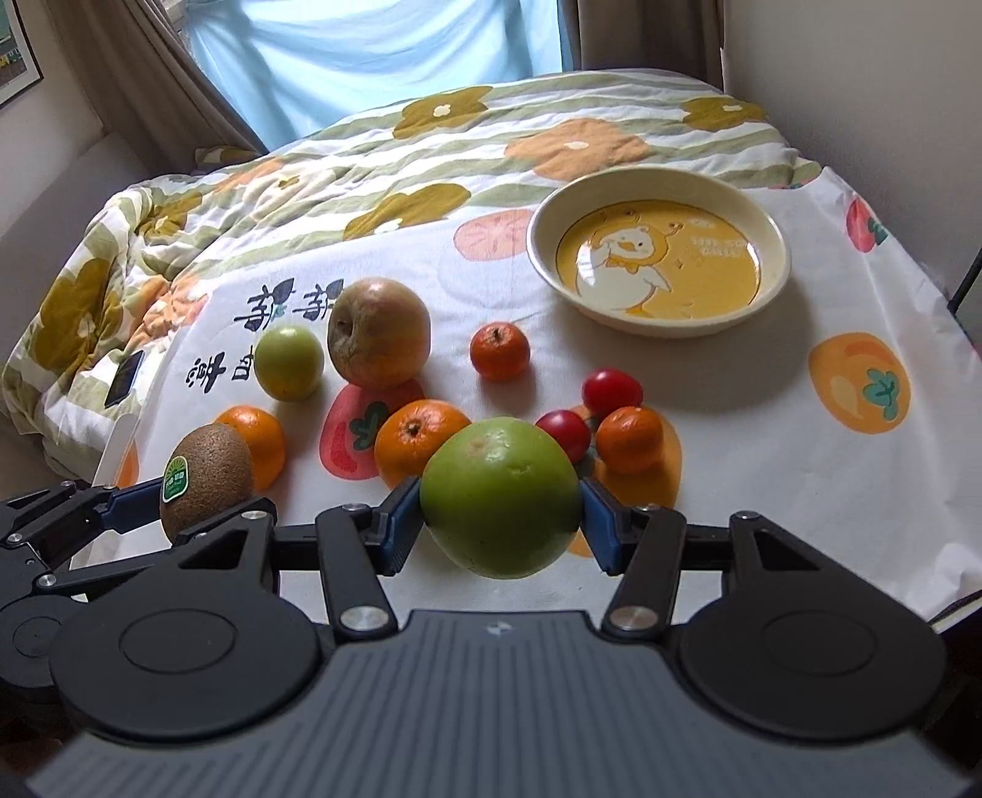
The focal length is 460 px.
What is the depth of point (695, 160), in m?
0.75
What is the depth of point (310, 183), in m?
0.99
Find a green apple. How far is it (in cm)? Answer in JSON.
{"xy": [288, 356], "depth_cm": 29.9}
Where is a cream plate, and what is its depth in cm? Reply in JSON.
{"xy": [652, 250], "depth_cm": 34.1}
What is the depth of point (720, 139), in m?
0.77
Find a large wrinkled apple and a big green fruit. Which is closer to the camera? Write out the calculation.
Large wrinkled apple: at (380, 322), depth ≈ 26.7 cm
Big green fruit: at (499, 491), depth ≈ 11.5 cm
Compare the depths: 11.5 < 26.7
Answer: big green fruit
